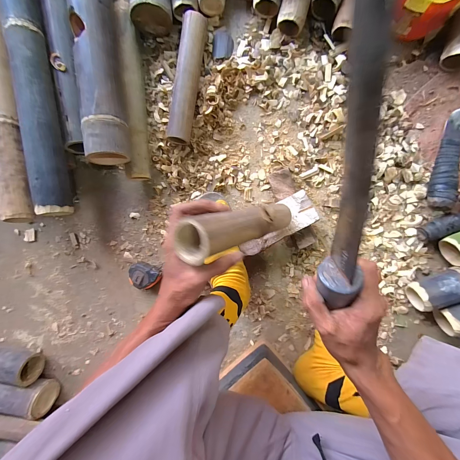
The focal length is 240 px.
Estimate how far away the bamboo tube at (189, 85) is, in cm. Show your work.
Opposite edges: (196, 11), (177, 142)
Actual size: about 26.7 cm
Size in the image = sqrt((196 - 177)^2 + (142 - 11)^2) = 132 px
Distance = focal length * actual size / size in the image = 240 * 26.7 / 132 = 48.5 cm
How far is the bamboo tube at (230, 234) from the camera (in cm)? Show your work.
Opposite edges: (174, 248), (290, 209)
Actual size: about 17.1 cm
Size in the image = sqrt((290 - 174)^2 + (248 - 209)^2) = 122 px
Distance = focal length * actual size / size in the image = 240 * 17.1 / 122 = 33.6 cm
